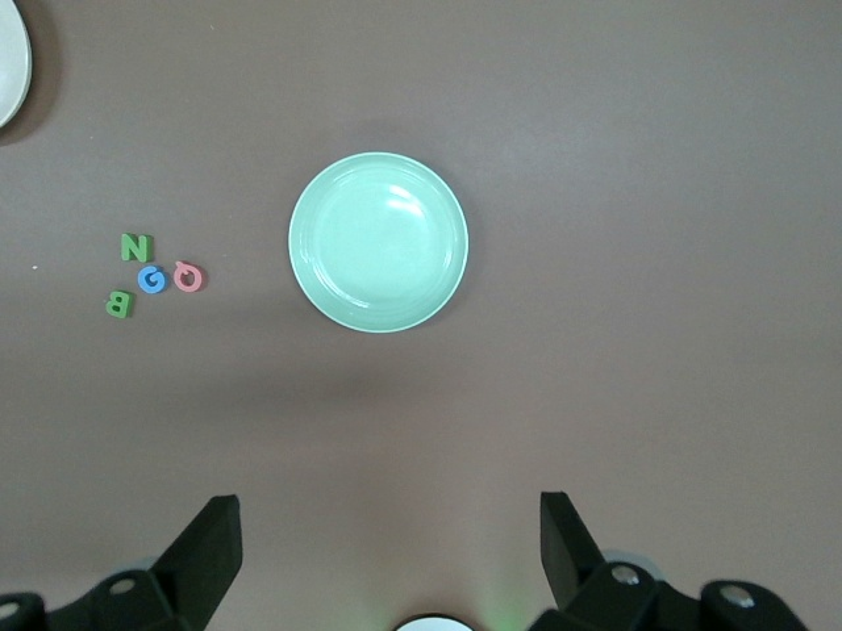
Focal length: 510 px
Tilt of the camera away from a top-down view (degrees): 11
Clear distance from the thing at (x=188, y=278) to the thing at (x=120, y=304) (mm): 55
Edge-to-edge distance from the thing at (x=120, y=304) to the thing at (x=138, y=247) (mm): 35
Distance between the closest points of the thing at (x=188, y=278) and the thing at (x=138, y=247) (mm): 29
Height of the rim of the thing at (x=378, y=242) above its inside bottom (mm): 21
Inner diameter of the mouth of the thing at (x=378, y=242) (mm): 187
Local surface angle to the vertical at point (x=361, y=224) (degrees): 89
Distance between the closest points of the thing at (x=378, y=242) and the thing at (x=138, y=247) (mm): 168
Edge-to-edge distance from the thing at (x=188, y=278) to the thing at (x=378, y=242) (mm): 111
